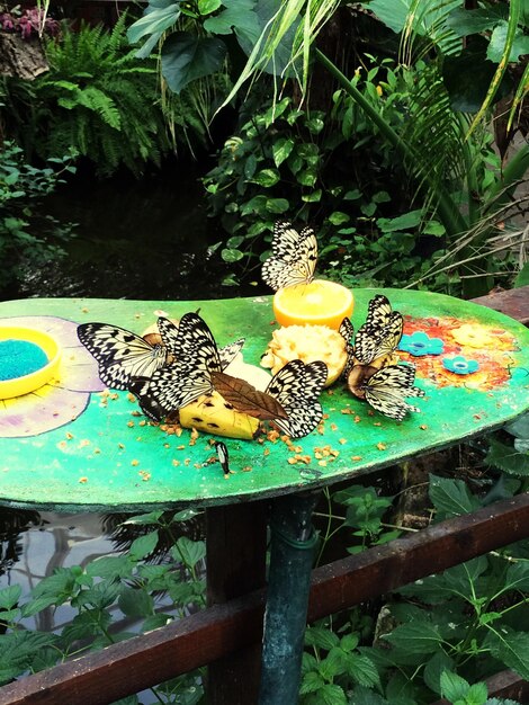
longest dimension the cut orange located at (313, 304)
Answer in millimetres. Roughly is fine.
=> 81 mm
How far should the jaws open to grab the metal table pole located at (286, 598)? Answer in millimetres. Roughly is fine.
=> 37 mm
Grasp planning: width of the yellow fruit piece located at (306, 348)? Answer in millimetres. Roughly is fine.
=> 75 mm
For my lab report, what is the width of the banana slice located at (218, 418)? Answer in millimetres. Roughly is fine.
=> 31 mm
